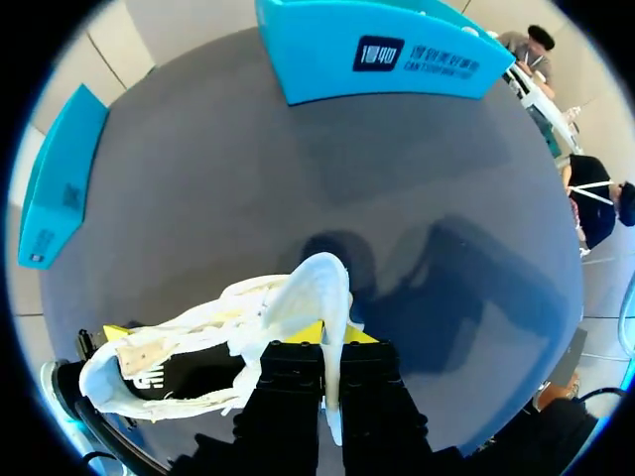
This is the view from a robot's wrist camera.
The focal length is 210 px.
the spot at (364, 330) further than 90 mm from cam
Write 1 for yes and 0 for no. 1
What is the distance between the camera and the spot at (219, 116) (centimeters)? 20.3 cm.
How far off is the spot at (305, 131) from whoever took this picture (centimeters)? 20.9 cm.
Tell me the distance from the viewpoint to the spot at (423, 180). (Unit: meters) 0.214 m.
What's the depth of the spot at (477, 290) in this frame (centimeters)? 20.4 cm.
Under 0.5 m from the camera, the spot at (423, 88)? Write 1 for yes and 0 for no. 1
